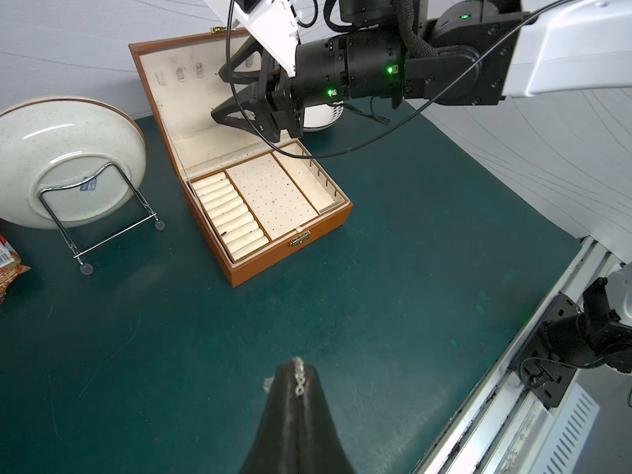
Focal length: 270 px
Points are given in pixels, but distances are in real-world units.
Quick check: how far is the point at (468, 264) from the point at (179, 288)? Round it. Don't use digits.
Answer:
Fifty centimetres
Tell me the distance from the viewpoint to the point at (179, 288). Round it. Don't use digits.
Answer:
Thirty-eight centimetres
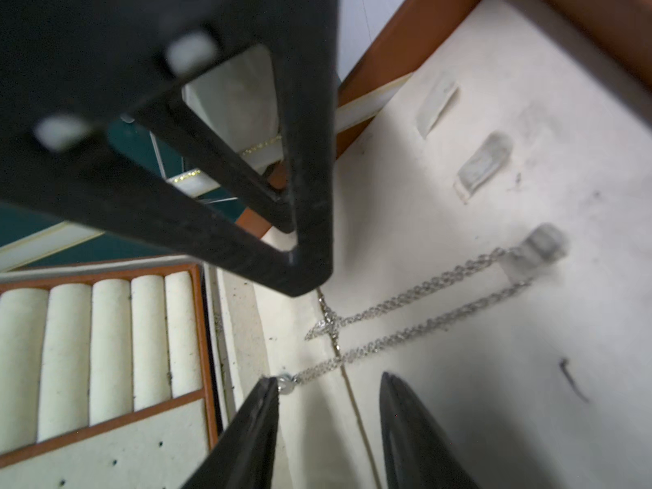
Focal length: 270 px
Quick check: how far is the point at (406, 377) from the point at (414, 441)? Round it. Don't use digits.
Answer:
Three centimetres
Tell me the distance from the viewpoint to the point at (406, 377). Round it. Don't use digits.
Answer:
Nine centimetres
